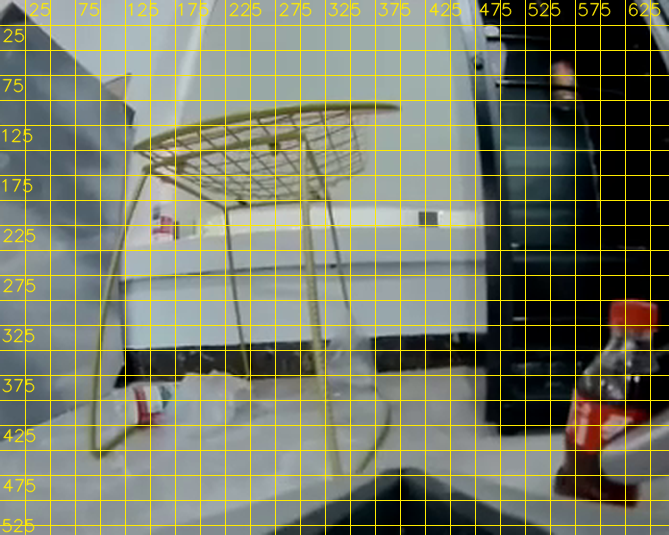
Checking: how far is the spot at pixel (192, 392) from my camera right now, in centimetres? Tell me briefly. Looks like 41.1 cm.
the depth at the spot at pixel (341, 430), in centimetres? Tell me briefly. Somewhere near 38.3 cm.
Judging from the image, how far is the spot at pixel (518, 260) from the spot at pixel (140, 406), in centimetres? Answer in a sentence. They're about 69.0 cm apart.
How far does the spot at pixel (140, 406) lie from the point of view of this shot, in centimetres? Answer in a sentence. It's about 41.2 cm away.
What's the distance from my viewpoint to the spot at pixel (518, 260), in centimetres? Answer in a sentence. Its depth is about 44.7 cm.
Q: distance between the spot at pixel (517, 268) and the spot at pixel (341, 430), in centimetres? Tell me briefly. 40.4 cm or so.
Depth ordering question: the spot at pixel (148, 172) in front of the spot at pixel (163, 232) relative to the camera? Yes.
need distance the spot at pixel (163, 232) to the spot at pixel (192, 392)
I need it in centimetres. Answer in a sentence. I get 58.9 cm.
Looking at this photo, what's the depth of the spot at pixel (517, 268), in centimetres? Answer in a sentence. That's 44.7 cm.
